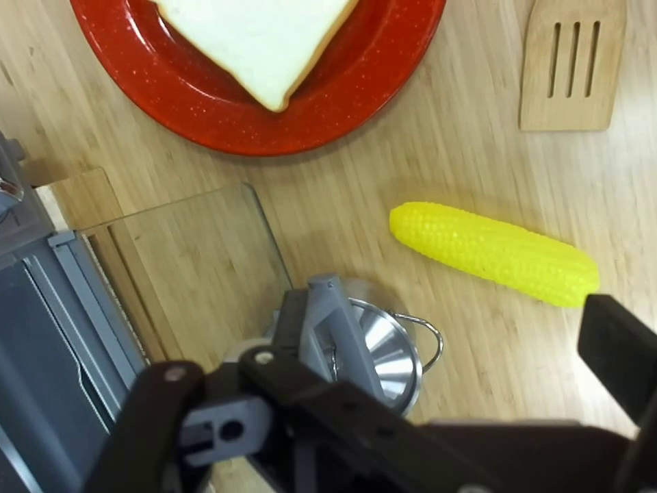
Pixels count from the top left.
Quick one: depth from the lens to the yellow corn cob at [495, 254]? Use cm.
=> 34.9 cm
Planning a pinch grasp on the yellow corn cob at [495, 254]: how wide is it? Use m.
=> 0.043 m
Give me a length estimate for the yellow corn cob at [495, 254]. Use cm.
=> 15.3 cm
